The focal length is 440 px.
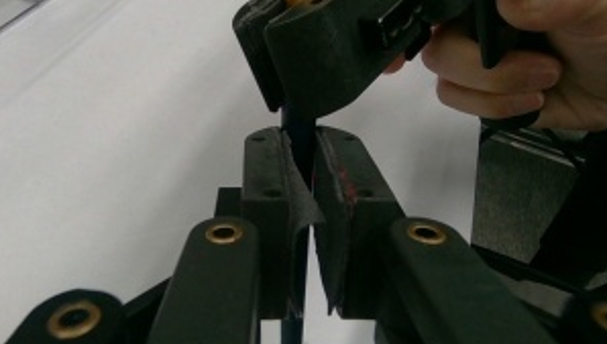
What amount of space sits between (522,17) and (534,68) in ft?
0.14

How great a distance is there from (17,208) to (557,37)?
0.22 m

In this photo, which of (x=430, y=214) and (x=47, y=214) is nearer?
(x=47, y=214)

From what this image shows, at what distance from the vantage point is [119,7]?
0.28 meters

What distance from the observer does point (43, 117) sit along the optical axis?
0.697 feet

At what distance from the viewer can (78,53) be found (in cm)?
24.3

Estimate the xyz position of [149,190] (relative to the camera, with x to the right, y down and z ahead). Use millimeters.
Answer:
(-72, 9, 200)

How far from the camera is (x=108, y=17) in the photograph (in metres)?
0.27

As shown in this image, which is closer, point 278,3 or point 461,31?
point 278,3

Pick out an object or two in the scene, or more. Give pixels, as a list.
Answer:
- thin dark handle [290, 125]

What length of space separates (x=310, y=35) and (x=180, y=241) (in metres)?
0.13

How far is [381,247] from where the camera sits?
76 millimetres

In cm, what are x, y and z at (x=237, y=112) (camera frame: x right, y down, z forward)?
(-3.7, -3.2, 23.9)

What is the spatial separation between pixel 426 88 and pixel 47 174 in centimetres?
22.0

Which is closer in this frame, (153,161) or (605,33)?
(605,33)

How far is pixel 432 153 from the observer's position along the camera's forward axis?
24.9 centimetres

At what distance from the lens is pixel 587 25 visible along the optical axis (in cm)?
14.4

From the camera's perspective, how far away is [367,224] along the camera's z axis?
0.08 meters
